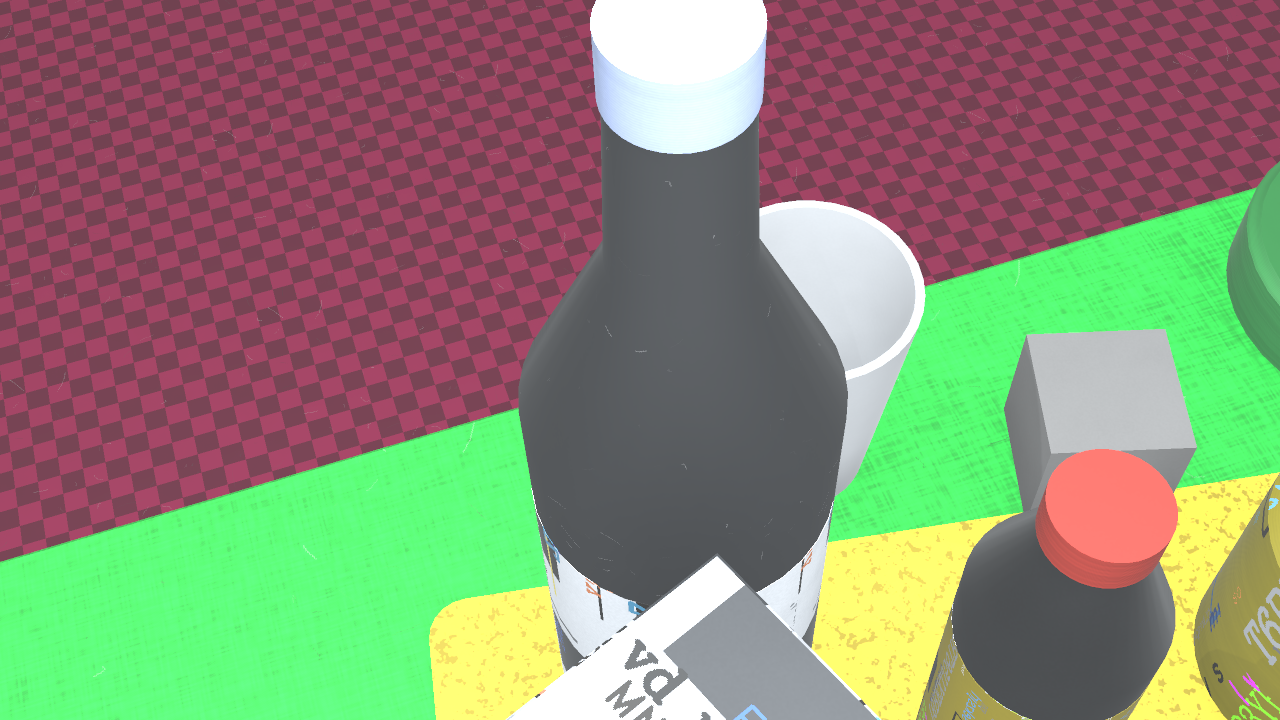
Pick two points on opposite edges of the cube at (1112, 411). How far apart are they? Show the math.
Real size ≈ 6.4 cm
Edges: (1007, 425), (1184, 402)
Apparent size = √((1184 - 1007)² + (425 - 402)²) = 178 px
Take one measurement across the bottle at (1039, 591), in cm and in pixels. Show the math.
Real size ≈ 5.3 cm
Edges: (964, 568), (1173, 634)
Apparent size = √((1173 - 964)² + (634 - 568)²) = 219 px
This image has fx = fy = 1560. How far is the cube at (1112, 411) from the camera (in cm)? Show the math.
Distance = focal length · real size / apparent size = 1560 · 6.4 / 178 = 56.1 cm
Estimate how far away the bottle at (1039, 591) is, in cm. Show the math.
Distance = focal length · real size / apparent size = 1560 · 5.3 / 219 = 37.8 cm
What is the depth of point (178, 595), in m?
0.54
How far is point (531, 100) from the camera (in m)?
1.84
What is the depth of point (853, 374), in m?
0.47
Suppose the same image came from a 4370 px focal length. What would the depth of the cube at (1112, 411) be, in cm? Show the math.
Distance = focal length · real size / apparent size = 4370 · 6.4 / 178 = 157.1 cm
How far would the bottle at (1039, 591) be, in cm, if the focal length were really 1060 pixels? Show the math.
Distance = focal length · real size / apparent size = 1060 · 5.3 / 219 = 25.7 cm
